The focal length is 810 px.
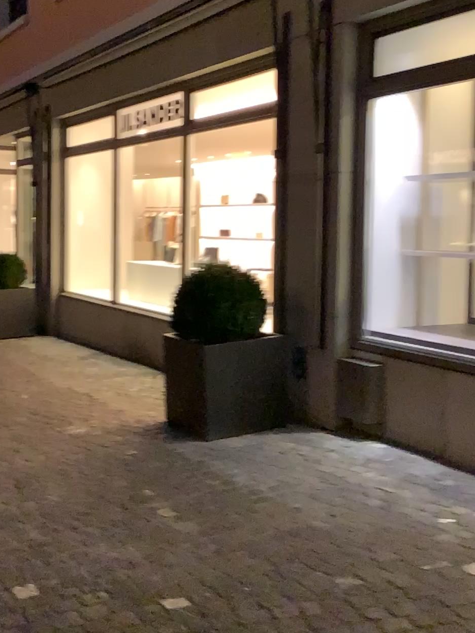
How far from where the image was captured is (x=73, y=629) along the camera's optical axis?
2713 mm

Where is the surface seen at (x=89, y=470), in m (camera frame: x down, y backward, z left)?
(0.83, -4.45, 0.81)

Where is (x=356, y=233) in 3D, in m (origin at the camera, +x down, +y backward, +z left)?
(-0.51, -4.96, -0.73)

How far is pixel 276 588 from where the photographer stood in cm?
299

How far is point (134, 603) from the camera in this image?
9.48 ft

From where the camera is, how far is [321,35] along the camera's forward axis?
485 cm

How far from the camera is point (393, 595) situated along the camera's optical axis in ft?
9.52

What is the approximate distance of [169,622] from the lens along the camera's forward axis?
275 centimetres

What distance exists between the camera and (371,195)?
16.0 feet

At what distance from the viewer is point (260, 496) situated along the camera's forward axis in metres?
4.00

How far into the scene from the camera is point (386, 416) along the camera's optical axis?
483 centimetres

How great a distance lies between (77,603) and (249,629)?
2.06 feet

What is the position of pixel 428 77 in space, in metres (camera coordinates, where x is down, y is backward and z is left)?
(-1.31, -4.38, -1.05)
